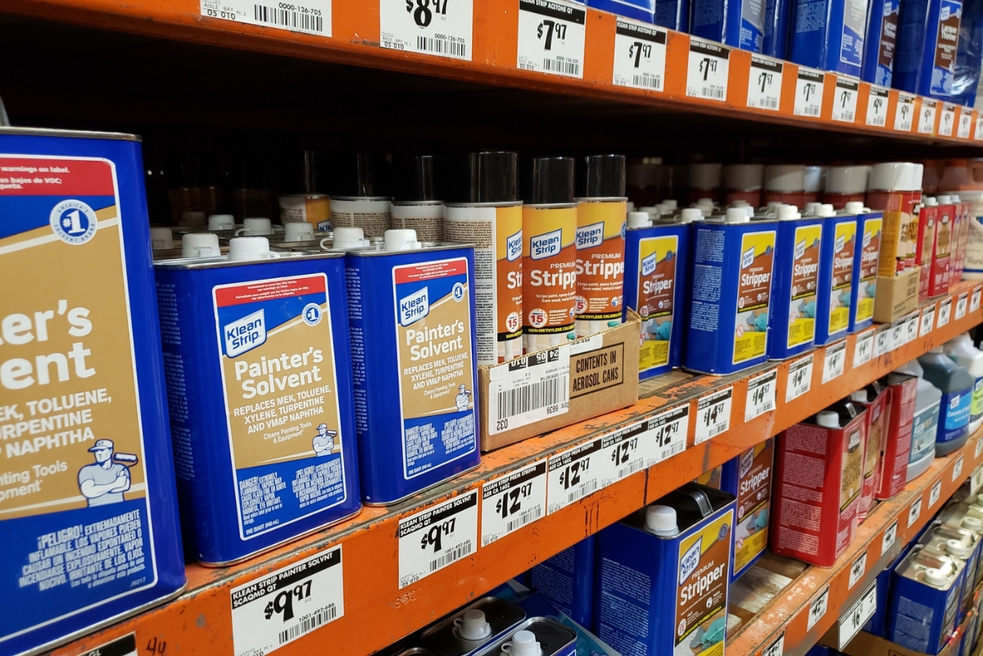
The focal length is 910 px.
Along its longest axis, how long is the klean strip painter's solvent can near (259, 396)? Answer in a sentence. In the real world, the longest dimension of the klean strip painter's solvent can near (259, 396) is about 20.3cm.
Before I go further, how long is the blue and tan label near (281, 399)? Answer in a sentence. At full length, the blue and tan label near (281, 399) measures close to 16.1cm.
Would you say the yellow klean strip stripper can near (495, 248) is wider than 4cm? Yes
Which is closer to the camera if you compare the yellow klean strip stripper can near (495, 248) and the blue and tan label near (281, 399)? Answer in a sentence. Looking at the yellow klean strip stripper can near (495, 248) and the blue and tan label near (281, 399), the camera sits closer to the blue and tan label.
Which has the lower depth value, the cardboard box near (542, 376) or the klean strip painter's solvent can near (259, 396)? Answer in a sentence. From the camera's viewpoint, the closer of the cardboard box near (542, 376) and the klean strip painter's solvent can near (259, 396) is the klean strip painter's solvent can.
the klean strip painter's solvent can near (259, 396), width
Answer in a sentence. The klean strip painter's solvent can near (259, 396) has a width of 11.7cm.
